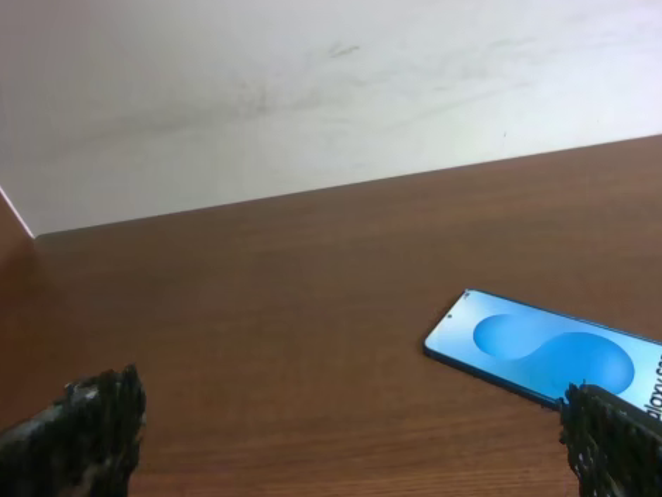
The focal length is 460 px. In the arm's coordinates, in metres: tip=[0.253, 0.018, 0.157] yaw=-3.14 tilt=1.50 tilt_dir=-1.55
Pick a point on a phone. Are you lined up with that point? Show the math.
Phone: pixel (534, 349)
Spot straight below the gripper: below the image
Offset right in the image ≈ 0.087 m
Offset up in the image ≈ 0.168 m
Image right, in the arm's axes = (cos(yaw), sin(yaw)) = (cos(-3.14), sin(-3.14)) = (-1.000, -0.002)
Image up, in the arm's axes = (-sin(yaw), cos(yaw)) = (0.002, -1.000)
Move = offset right * image right + offset up * image up = 0.087 * (-1.000, -0.002) + 0.168 * (0.002, -1.000) = (-0.087, -0.168) m
Goal = tip + move = (0.253, 0.018) + (-0.087, -0.168) = (0.166, -0.150) m
Length of the move = sqrt((-0.087)^2 + (-0.168)^2) = 0.189 m
Lined up (within 0.02 m)? 0.189 >= 0.02, so no
